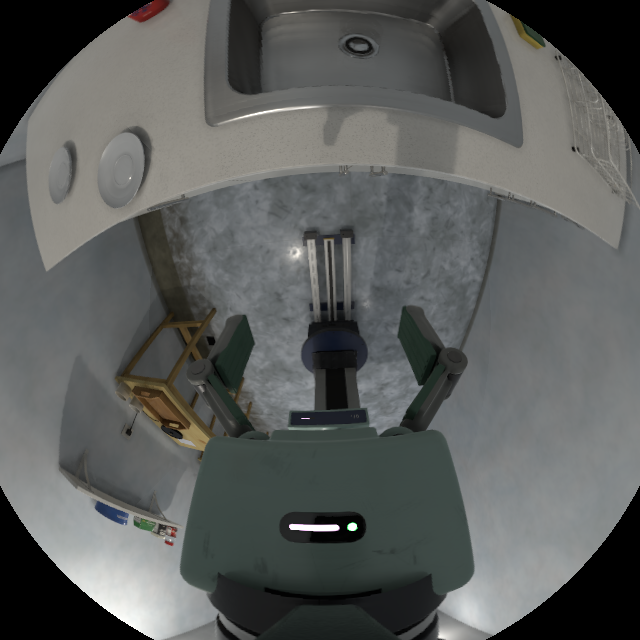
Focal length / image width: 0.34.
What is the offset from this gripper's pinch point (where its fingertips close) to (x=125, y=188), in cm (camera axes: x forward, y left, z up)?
(8.9, 35.3, 24.0)

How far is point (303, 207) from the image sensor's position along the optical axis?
1077mm

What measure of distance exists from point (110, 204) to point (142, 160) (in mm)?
116

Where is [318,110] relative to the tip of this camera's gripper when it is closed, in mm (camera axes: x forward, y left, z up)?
(61, 5, 287)

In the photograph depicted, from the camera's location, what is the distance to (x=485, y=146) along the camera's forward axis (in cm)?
19.6

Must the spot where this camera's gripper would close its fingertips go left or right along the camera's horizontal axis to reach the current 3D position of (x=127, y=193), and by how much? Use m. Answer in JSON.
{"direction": "left", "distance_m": 0.344}

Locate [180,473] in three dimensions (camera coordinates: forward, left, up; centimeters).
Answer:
(122.3, 116.2, -127.9)

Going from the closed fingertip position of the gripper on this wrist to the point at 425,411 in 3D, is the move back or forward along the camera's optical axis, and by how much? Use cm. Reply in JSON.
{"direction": "back", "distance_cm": 6.7}

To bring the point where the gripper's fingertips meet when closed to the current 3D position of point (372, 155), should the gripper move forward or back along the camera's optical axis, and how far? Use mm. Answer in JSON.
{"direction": "forward", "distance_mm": 99}

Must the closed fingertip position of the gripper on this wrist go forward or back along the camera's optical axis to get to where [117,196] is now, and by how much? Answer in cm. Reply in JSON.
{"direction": "forward", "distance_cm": 9.1}

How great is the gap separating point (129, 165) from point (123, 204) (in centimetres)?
7.3

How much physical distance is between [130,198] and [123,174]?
60 mm

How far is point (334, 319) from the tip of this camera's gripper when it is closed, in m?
1.337

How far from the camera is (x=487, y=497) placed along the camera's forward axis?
897 mm

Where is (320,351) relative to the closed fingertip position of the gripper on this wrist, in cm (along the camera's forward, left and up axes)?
(120.6, 0.0, -19.3)

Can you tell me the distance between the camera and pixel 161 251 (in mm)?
1181

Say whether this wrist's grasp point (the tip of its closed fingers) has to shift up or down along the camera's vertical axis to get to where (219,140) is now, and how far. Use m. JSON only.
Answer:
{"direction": "up", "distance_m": 0.263}

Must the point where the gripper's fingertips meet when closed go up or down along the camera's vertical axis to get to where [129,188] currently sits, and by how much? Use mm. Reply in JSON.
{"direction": "up", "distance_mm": 235}

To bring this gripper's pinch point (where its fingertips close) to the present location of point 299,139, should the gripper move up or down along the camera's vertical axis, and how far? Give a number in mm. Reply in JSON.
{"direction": "up", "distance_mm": 249}

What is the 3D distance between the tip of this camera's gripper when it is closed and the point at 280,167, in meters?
0.249
